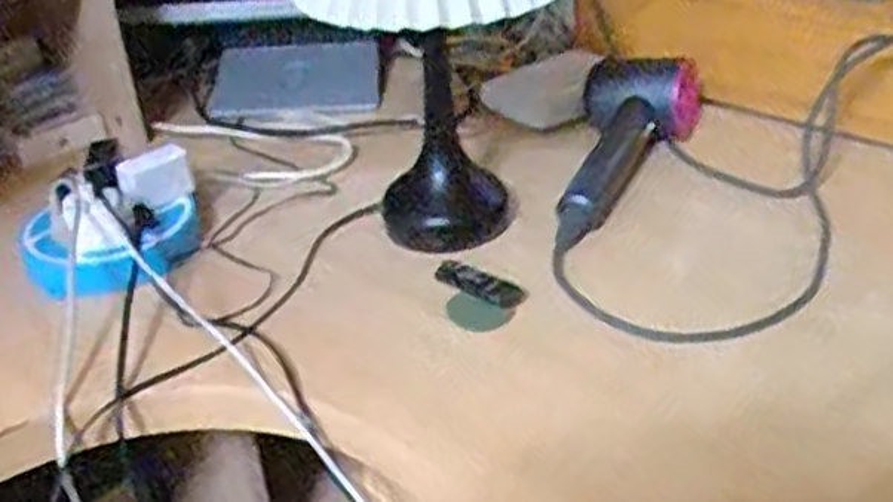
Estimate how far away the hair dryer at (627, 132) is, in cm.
85.7
